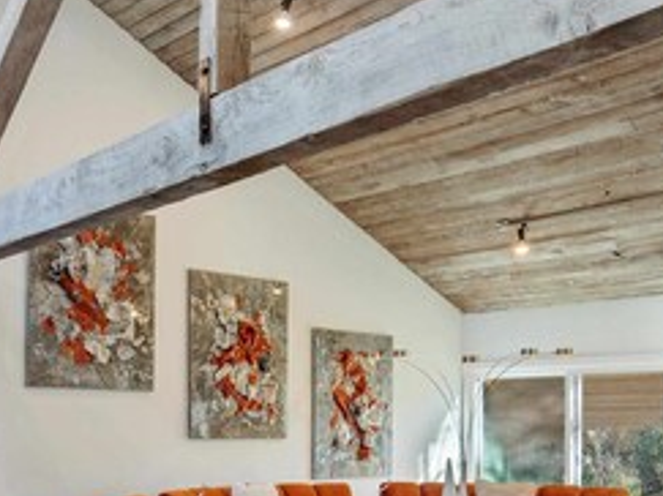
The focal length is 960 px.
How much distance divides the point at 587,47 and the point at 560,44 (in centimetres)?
8

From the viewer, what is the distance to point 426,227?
9640mm

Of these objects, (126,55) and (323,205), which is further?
(323,205)

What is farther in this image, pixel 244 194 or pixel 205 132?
pixel 244 194

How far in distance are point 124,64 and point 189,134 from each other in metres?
4.49

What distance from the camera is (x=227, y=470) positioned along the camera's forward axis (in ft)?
27.8

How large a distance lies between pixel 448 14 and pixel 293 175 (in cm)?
644

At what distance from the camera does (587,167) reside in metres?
8.03

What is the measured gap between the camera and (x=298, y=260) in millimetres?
9364

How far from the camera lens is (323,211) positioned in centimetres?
964

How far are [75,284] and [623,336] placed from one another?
18.1 ft

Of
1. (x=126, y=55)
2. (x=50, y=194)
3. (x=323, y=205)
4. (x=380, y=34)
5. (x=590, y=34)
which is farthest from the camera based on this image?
(x=323, y=205)

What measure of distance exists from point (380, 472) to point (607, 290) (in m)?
2.85

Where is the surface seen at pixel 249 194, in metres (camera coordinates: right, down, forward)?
(-0.78, -0.49, 9.00)

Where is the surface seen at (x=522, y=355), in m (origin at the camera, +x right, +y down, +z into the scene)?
(1.96, 1.15, 10.50)

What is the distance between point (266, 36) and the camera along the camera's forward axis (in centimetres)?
764

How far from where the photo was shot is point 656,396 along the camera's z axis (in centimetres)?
987

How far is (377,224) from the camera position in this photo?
9.85 metres

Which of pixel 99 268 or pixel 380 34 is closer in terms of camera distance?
pixel 380 34

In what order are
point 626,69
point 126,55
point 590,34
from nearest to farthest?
point 590,34 < point 626,69 < point 126,55

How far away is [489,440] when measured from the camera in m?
11.0

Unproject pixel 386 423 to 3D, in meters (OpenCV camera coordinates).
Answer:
(0.53, 1.82, 9.99)

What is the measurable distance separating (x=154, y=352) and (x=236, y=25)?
4725 millimetres
